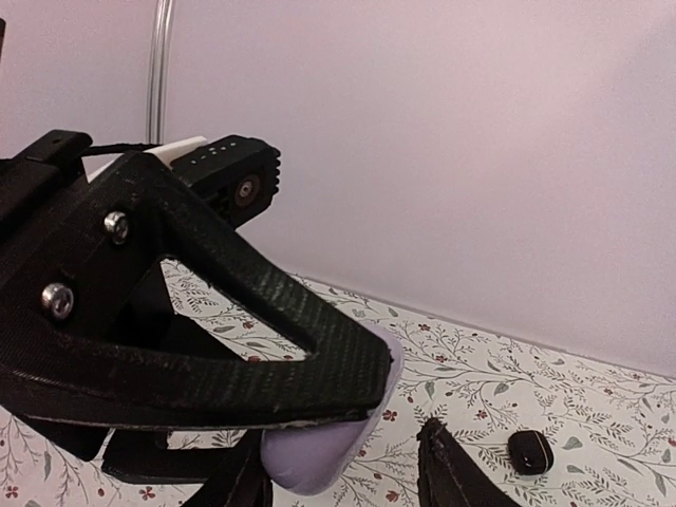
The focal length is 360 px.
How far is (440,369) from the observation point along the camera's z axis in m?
0.43

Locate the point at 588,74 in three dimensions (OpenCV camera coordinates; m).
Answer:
(0.351, -0.248, 0.379)

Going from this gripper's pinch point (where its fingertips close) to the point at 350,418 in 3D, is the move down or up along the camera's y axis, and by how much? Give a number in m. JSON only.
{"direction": "up", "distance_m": 0.022}

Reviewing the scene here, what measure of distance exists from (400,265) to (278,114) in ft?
1.09

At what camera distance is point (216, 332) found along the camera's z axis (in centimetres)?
45.0

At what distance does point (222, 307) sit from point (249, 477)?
468 mm

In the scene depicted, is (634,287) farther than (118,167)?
Yes

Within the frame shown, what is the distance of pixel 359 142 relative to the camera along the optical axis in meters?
0.55

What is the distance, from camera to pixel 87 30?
1.576ft

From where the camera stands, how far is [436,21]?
44.4 cm

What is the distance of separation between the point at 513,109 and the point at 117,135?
0.75 meters

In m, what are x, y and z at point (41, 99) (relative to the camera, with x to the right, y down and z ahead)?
(-0.531, -0.270, 0.450)

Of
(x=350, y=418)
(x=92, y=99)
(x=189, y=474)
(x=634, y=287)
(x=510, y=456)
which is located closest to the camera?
(x=350, y=418)

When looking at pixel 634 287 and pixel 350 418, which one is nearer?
pixel 350 418

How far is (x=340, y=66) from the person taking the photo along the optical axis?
1.718ft

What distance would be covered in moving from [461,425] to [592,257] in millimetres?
324

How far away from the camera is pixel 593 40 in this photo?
1.179ft

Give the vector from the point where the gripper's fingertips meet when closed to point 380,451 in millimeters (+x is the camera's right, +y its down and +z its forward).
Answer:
(38, 137, 210)

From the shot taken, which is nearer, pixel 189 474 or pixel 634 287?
pixel 189 474

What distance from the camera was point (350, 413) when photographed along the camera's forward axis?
0.197 feet

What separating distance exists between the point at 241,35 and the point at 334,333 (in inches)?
26.79

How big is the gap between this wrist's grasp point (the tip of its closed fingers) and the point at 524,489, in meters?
0.29

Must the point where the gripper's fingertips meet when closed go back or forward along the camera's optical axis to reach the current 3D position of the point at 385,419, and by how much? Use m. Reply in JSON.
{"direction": "forward", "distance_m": 0.249}

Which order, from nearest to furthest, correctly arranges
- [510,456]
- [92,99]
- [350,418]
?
[350,418] → [510,456] → [92,99]

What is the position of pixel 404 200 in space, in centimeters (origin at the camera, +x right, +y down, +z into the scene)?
(10.1, -7.9, 54.8)

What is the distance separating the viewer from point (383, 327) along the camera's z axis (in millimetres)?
502

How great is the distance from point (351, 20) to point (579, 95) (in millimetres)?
364
